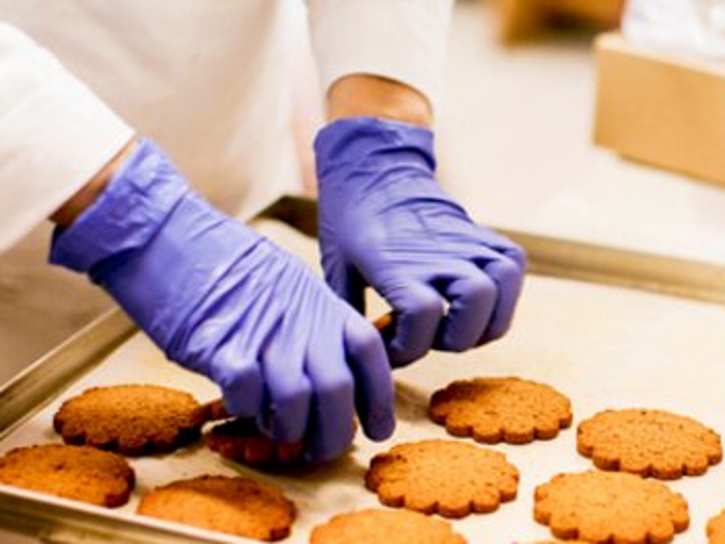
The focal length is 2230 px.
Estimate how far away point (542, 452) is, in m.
1.124
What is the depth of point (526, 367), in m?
1.211
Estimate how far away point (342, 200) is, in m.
1.213
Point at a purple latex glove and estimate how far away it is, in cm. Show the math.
Position in the image: (231, 310)
Opposite edges: (99, 198), (388, 433)
Size in pixels = sqrt((388 - 99)**2 + (433 - 198)**2) = 372 px
True size ~ 17.8 cm
Distance from the camera = focal length * true size / size in pixels = 2230 * 17.8 / 372 = 106.7 cm
